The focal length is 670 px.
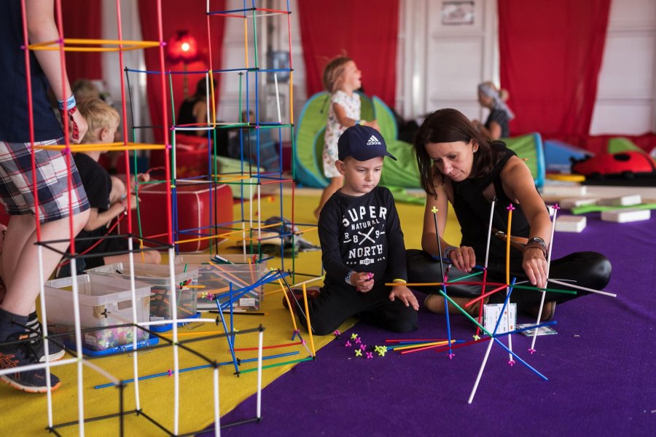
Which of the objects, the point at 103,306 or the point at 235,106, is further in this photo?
the point at 235,106

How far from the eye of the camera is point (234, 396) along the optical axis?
1.68 meters

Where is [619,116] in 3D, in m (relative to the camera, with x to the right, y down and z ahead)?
(3.08, -1.08, 7.11)

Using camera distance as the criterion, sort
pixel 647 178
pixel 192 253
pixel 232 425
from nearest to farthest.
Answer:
pixel 232 425, pixel 192 253, pixel 647 178

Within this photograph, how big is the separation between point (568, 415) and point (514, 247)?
2.93ft

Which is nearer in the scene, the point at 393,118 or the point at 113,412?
the point at 113,412

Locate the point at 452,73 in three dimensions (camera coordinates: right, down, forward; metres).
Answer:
(1.39, -1.63, 7.53)

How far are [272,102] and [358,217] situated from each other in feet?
19.2

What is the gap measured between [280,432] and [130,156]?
221 inches

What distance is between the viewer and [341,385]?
1.76 m

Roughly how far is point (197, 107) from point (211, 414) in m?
5.15

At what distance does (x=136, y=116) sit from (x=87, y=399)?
723cm

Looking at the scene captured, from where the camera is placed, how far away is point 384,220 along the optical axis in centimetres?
231

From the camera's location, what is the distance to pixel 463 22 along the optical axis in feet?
24.4

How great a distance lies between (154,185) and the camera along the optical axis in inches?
141

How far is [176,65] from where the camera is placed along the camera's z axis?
807cm

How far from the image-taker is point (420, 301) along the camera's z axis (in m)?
2.54

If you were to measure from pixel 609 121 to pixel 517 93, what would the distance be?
1.02 m

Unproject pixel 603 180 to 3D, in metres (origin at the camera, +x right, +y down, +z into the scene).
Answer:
(2.31, -0.32, 5.64)

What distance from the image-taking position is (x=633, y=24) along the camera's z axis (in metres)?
6.86

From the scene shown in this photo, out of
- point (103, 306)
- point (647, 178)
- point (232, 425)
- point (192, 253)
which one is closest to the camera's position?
point (232, 425)

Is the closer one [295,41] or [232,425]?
[232,425]

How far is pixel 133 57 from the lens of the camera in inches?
335
